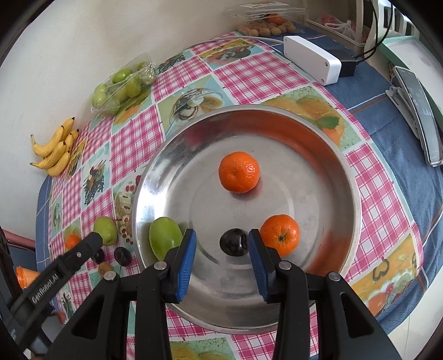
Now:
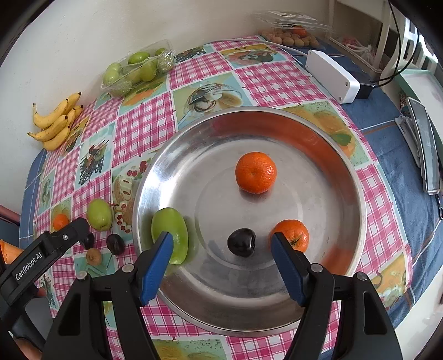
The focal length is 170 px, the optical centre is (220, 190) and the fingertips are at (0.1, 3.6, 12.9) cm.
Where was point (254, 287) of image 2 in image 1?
[251, 285]
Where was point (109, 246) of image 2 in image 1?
[117, 258]
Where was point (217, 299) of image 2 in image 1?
[216, 299]
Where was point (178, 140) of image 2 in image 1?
[164, 151]
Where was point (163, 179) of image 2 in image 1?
[156, 191]
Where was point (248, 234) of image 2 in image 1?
[237, 234]
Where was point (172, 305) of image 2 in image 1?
[174, 307]
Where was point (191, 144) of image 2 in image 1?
[178, 153]
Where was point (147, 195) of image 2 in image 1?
[143, 208]
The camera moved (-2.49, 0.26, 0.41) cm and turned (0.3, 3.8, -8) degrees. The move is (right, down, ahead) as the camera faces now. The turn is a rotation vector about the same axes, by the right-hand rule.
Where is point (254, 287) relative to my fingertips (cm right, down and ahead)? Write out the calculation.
In image 1: (251, 285)
Lens distortion: too large to triangulate
Estimated depth ≈ 14.4 cm
Right of the camera ≈ 3.3 cm
Down from the camera ≈ 9.4 cm
Offset = (right, down, depth) − fingertips = (3.3, 9.4, 14.4) − (0.1, 3.6, 12.9) = (3.2, 5.8, 1.5) cm
Would closing now pinch that exact spot? no
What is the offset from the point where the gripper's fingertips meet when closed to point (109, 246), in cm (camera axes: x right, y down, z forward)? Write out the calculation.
In image 1: (117, 258)
Lens distortion: too large to triangulate
Estimated depth ≈ 16.8 cm
Right of the camera ≈ -13.5 cm
Down from the camera ≈ 6.8 cm
Offset = (right, down, depth) − fingertips = (-13.5, 6.8, 16.8) − (0.1, 3.6, 12.9) = (-13.6, 3.2, 3.9) cm
Would closing now pinch that exact spot? no
